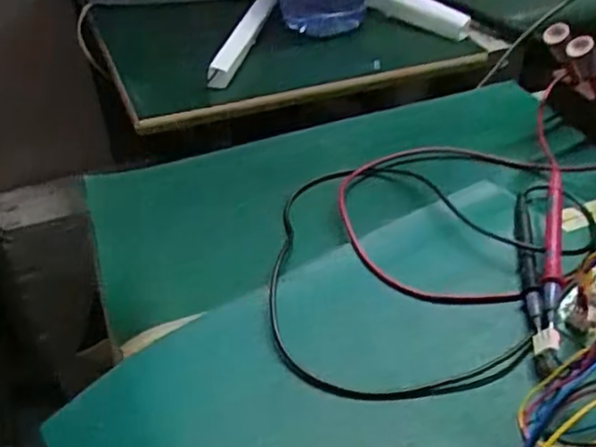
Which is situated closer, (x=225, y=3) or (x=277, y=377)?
(x=277, y=377)

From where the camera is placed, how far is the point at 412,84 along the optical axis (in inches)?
28.34

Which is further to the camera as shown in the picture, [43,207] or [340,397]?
[43,207]

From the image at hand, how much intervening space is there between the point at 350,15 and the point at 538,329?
0.50 m

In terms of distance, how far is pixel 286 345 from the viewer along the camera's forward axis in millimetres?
392

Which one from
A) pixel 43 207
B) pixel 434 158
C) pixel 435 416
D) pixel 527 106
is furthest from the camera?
pixel 43 207

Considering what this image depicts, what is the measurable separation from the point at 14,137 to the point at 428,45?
0.71 m

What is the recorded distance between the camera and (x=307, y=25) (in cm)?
76.0

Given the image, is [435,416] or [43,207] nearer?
[435,416]

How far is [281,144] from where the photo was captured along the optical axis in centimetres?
59.9

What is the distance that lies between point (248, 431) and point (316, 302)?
0.09 meters

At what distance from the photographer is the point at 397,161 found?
52.8 cm

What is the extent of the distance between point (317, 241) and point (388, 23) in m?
0.43

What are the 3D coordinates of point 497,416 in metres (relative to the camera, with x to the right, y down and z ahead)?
(0.106, 0.103, 0.353)

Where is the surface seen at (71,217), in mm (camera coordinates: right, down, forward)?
(-371, -9, 1079)

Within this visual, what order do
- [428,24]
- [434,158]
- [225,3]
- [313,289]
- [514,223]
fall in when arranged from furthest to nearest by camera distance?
[225,3], [428,24], [434,158], [514,223], [313,289]

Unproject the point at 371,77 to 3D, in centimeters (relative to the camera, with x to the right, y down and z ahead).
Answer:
(7.7, -15.4, 69.8)

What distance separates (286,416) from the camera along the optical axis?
0.36 meters

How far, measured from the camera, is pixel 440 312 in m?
0.41

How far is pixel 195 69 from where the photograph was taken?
1.10m

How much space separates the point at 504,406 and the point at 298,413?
0.11 meters

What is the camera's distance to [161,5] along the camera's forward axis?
872mm

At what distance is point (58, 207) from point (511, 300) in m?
0.84
